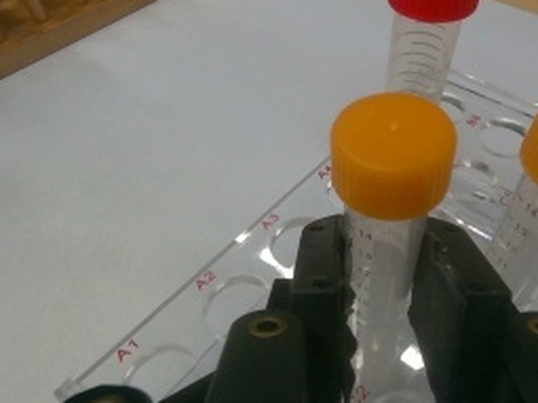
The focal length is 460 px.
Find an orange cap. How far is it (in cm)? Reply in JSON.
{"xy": [393, 140], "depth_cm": 5.9}
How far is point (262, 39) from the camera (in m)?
0.31
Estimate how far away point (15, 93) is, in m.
0.28
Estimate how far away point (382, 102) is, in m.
0.06
